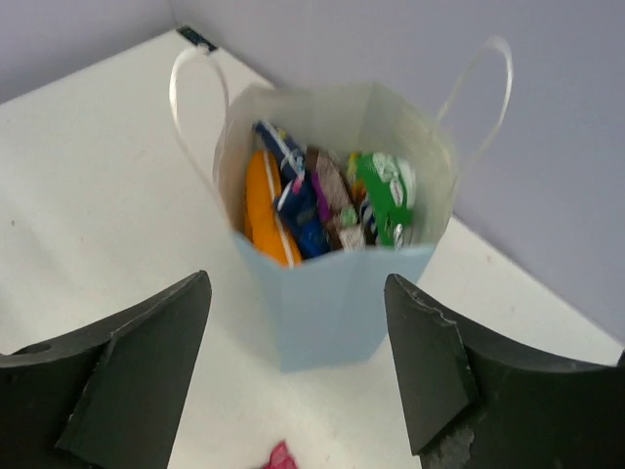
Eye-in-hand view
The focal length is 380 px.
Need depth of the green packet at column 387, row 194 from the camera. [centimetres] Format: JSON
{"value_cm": 34.0}

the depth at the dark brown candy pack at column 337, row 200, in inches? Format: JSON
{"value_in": 12.8}

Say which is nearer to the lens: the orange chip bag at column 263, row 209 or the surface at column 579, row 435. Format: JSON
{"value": "surface at column 579, row 435"}

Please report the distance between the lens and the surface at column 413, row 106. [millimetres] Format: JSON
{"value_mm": 349}

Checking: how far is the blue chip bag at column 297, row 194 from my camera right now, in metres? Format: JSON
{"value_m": 0.322}

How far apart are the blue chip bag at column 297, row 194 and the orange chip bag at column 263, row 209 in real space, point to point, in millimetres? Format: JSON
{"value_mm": 35}

